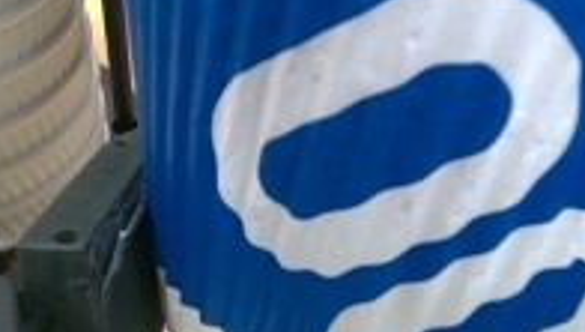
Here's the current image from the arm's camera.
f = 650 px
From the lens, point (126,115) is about 21.8 centimeters away.
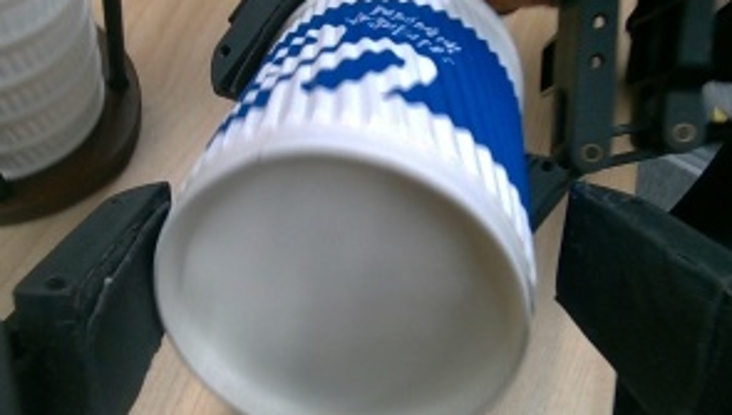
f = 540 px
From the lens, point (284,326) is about 8.9 centimeters away.
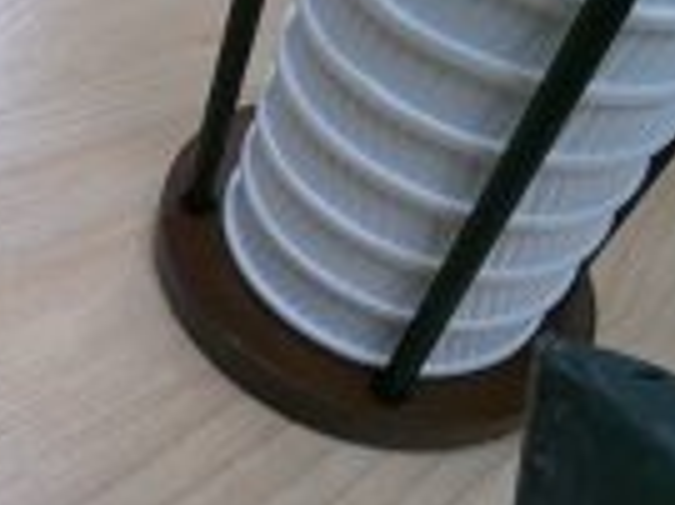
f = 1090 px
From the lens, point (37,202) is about 25.8 centimeters away.
